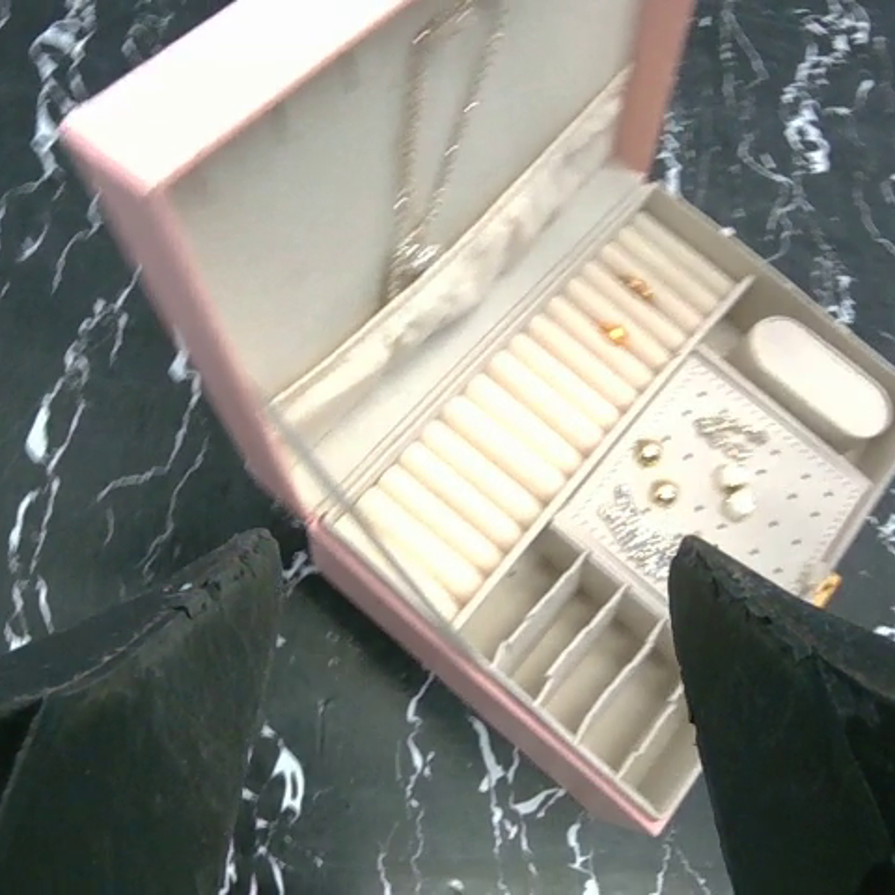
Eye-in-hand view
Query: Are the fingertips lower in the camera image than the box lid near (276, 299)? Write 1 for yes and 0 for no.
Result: 1.
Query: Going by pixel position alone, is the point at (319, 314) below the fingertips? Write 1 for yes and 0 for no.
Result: 0.
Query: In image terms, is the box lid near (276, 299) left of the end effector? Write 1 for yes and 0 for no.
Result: 1
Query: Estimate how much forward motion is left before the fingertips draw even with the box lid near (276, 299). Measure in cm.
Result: About 10.3 cm.
